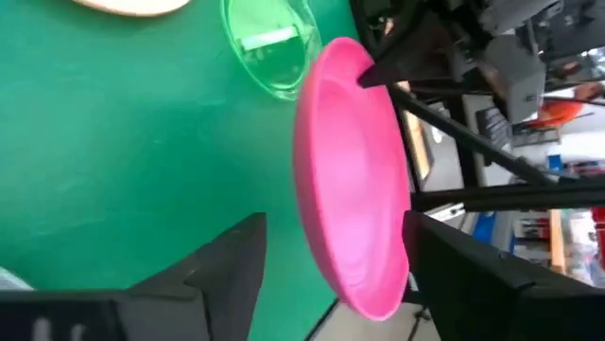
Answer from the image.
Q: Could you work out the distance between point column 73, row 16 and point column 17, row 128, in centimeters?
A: 8.7cm.
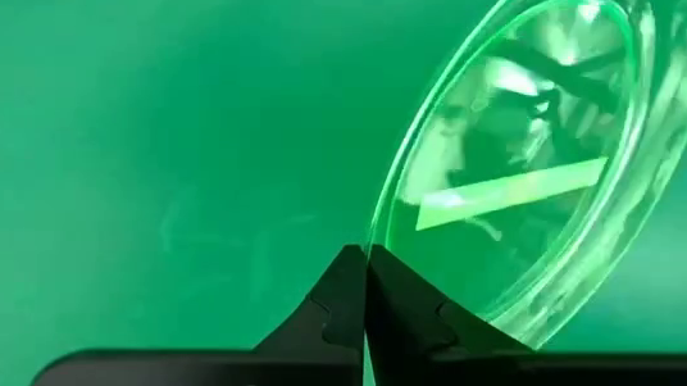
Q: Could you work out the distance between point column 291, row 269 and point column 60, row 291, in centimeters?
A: 10.1cm.
